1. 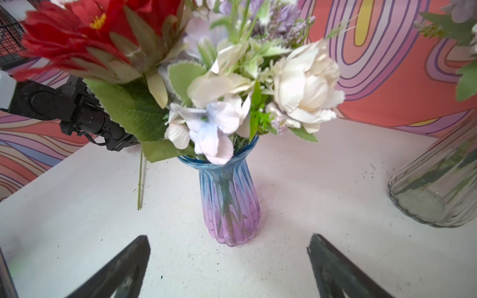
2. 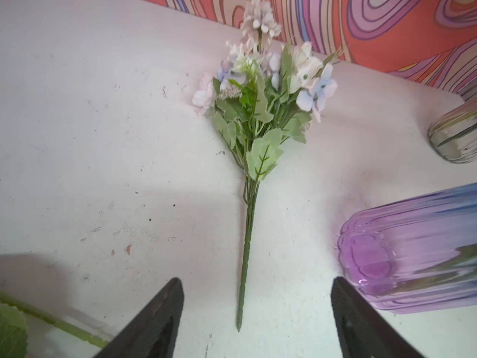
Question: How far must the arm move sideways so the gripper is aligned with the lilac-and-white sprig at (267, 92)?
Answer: 13 mm right

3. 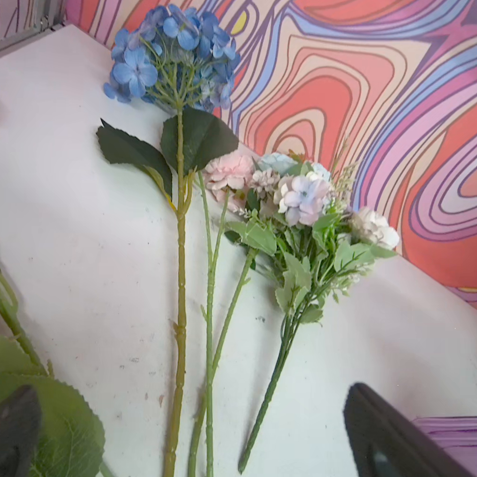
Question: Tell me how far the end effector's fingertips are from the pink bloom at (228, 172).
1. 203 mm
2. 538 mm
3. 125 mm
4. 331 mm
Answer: 4. 331 mm

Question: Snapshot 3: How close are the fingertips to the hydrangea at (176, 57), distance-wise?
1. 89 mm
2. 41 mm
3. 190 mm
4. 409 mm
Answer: 4. 409 mm

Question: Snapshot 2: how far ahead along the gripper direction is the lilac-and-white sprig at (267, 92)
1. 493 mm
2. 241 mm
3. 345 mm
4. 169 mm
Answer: 4. 169 mm

